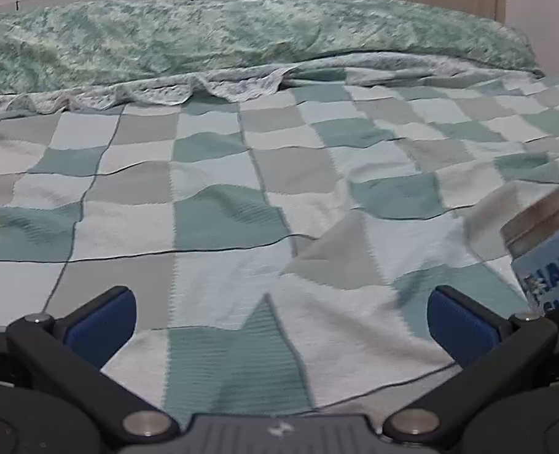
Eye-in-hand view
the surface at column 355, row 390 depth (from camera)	10 inches.
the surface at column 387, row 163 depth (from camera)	21 inches.
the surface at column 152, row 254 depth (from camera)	15 inches.
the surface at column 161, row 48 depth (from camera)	35 inches.
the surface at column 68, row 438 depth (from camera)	2 inches.
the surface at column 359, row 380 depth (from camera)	10 inches.
